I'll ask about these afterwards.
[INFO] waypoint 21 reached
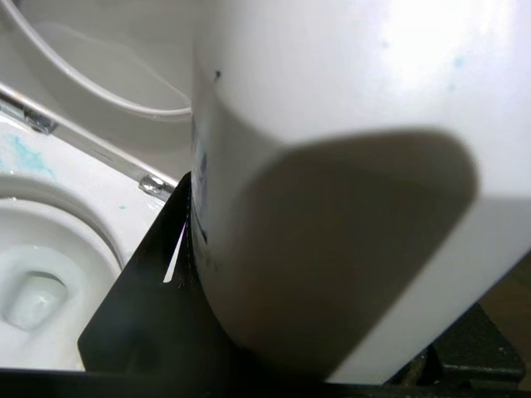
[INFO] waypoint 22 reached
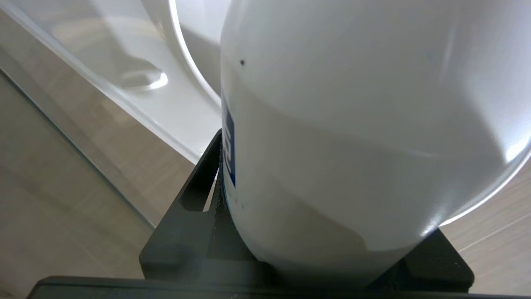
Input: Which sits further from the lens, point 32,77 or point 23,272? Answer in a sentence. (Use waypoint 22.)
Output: Comparing how far point 23,272 and point 32,77 are from the camera, the farther is point 23,272.
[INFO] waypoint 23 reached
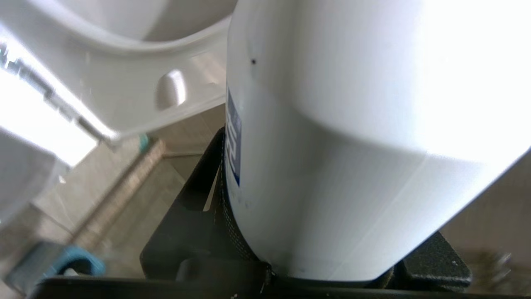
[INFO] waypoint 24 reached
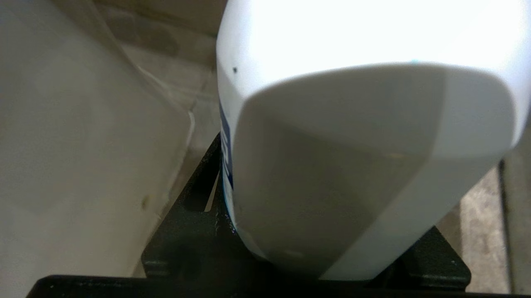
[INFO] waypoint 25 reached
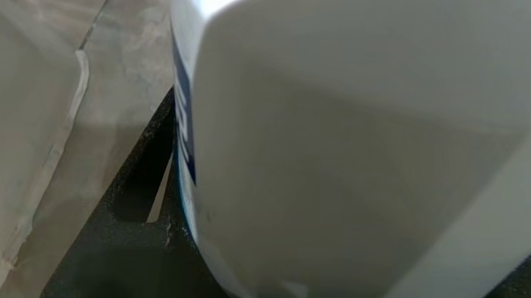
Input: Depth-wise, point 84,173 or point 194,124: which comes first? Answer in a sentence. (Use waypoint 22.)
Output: Of point 84,173 and point 194,124, the shallower in depth is point 194,124.
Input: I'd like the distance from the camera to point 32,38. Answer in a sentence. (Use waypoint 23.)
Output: The distance between the lens and point 32,38 is 0.244 meters.
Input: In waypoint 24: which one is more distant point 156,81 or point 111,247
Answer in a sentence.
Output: Of point 156,81 and point 111,247, the one sitting further away is point 156,81.
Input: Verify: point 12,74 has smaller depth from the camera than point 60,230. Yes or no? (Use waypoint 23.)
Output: yes
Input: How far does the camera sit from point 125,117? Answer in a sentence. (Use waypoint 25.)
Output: In camera coordinates, point 125,117 has a depth of 0.311 meters.
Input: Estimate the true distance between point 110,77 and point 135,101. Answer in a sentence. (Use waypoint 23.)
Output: distance from point 110,77 to point 135,101 is roughly 0.032 meters
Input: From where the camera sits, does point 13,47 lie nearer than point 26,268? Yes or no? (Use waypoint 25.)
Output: yes
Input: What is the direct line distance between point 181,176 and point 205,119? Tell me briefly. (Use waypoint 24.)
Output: Straight-line distance, point 181,176 to point 205,119: 0.087 meters.
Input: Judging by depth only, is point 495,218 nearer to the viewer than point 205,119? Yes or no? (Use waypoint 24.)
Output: yes
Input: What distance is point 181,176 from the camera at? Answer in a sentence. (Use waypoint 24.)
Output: The camera is separated from point 181,176 by 0.343 meters.
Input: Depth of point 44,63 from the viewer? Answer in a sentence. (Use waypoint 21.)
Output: In camera coordinates, point 44,63 has a depth of 0.300 meters.
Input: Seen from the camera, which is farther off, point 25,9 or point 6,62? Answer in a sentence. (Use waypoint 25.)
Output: In terms of distance to the camera, between point 25,9 and point 6,62 the larger belongs to point 25,9.
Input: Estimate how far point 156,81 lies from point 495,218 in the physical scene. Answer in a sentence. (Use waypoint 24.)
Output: In the real scene, point 495,218 and point 156,81 are separated by 0.439 meters, point to point.
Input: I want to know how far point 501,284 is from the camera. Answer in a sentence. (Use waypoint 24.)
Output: The distance between the camera and point 501,284 comes out to 0.202 meters.
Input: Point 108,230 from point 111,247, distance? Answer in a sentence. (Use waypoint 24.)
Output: The direct distance between point 108,230 and point 111,247 works out to 0.017 meters.
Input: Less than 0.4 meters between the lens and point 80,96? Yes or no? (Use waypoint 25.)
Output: yes
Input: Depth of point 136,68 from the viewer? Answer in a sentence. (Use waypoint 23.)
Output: Point 136,68 appears at a camera distance of 0.251 meters.
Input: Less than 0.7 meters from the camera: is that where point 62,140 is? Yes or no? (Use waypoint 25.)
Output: yes
